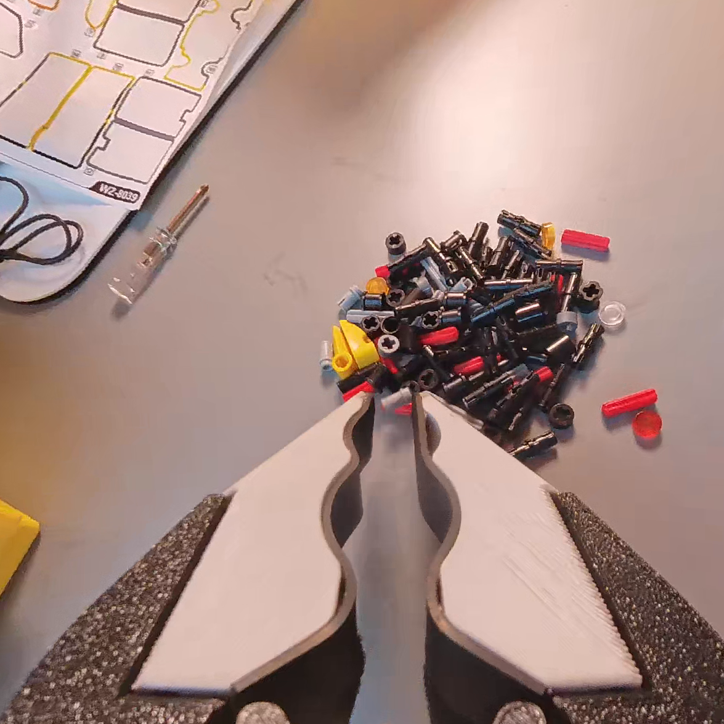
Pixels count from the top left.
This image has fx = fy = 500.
| the surface at (x=264, y=320) to the surface at (x=67, y=636) dist | 5.6 in |
| depth of the surface at (x=254, y=153) | 9.7 in |
| the surface at (x=67, y=636) observed depth | 2.9 in |
| foreground pick, the surface at (x=640, y=608) vs the surface at (x=384, y=535) | The surface at (x=640, y=608) |
| depth difference (the surface at (x=282, y=227) farther than the surface at (x=117, y=685)) | 6.4 in |
| true distance the surface at (x=282, y=227) to the surface at (x=254, y=153) | 1.8 in |
| the surface at (x=264, y=320) camera depth | 8.0 in |
| d(the surface at (x=384, y=535), the surface at (x=117, y=685)) | 4.0 in |
